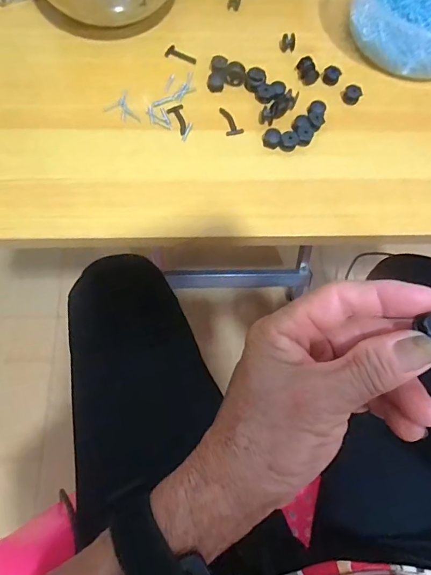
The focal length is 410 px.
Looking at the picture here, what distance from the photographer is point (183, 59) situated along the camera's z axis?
0.351 m

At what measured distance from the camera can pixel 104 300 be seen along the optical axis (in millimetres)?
423

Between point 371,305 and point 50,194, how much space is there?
23.7 cm

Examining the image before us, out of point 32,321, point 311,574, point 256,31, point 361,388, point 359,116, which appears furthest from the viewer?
point 32,321

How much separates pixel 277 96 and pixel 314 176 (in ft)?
0.240

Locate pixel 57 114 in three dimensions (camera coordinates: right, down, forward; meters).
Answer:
(-0.125, -0.137, 0.327)

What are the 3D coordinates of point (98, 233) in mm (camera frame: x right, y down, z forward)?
(-83, -38, 290)

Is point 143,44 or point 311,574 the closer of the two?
point 311,574

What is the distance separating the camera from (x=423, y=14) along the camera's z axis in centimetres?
35.8

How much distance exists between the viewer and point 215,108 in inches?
13.04

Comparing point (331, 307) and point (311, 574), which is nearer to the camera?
point (331, 307)

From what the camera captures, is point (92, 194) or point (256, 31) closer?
point (92, 194)

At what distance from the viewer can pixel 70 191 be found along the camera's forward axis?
1.000 ft

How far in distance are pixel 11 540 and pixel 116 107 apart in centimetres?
31.5

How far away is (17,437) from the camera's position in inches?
28.12

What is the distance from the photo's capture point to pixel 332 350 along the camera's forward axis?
203 mm

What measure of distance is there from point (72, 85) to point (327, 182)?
22.0 cm

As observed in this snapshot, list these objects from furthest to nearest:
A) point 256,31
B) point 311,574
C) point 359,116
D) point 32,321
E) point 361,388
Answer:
point 32,321, point 256,31, point 359,116, point 311,574, point 361,388

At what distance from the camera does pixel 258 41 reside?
368 mm

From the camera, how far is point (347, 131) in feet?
1.094

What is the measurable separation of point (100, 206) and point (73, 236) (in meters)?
0.030

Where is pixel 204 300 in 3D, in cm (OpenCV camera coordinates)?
(-2.2, 2.5, 81.8)

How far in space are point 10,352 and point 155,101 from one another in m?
0.592
